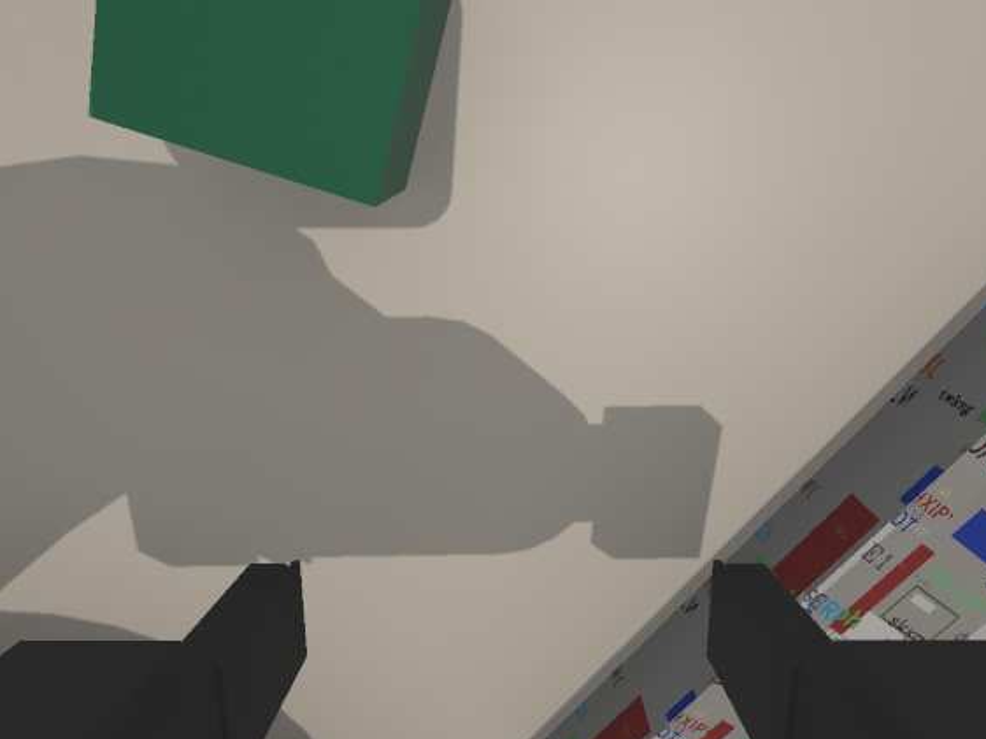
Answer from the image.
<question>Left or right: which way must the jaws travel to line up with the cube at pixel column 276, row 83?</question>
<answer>left</answer>
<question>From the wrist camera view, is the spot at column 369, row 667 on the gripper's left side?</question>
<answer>yes</answer>
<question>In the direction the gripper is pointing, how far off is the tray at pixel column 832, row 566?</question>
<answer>0.6 centimetres</answer>
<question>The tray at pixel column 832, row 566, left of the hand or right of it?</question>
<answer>right</answer>
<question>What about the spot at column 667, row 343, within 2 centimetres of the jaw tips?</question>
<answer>no</answer>
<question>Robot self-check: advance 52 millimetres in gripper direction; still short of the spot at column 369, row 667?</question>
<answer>no</answer>
